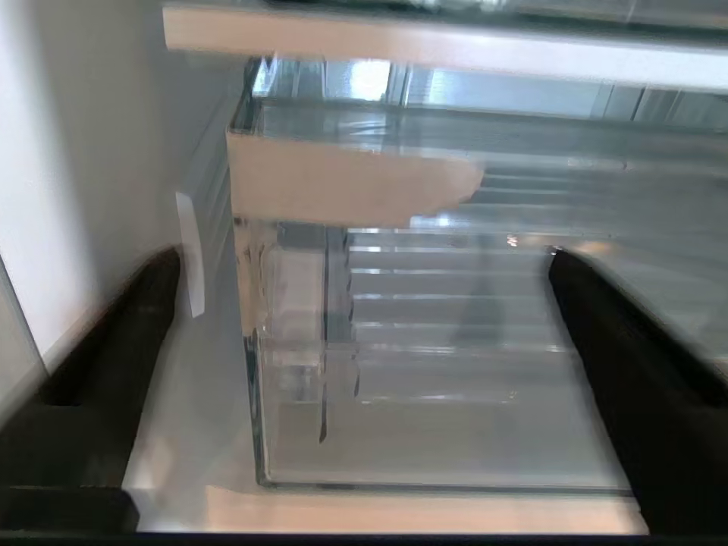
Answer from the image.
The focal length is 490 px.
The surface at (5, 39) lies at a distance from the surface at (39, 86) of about 0.010 m.
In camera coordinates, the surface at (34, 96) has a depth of 0.100 m.
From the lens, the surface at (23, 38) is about 0.095 m away.
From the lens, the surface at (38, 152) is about 0.105 m away.
